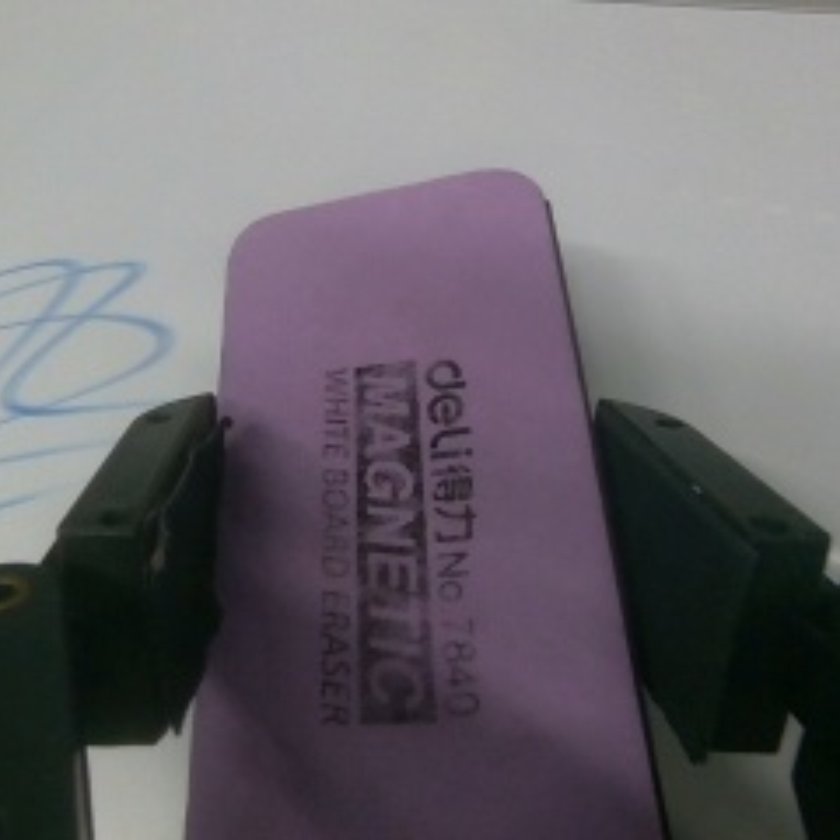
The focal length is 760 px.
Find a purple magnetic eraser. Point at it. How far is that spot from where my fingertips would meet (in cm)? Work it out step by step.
Where the fingertips would meet: pixel (387, 478), depth ~ 11.2 cm
Purple magnetic eraser: pixel (418, 705), depth ~ 7.5 cm
Ahead = object depth - fingertip depth = 7.5 - 11.2 = -3.7 cm
Right of the fingertips ~ 0.0 cm
Down from the fingertips ~ 2.0 cm
Straight-line distance = sqrt(ahead**2 + right**2 + down**2) = sqrt((-3.7)**2 + 0.0**2 + 2.0**2) = 4.2 cm
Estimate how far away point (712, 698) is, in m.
0.070
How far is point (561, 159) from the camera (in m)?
0.150
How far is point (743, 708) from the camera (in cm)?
6.9
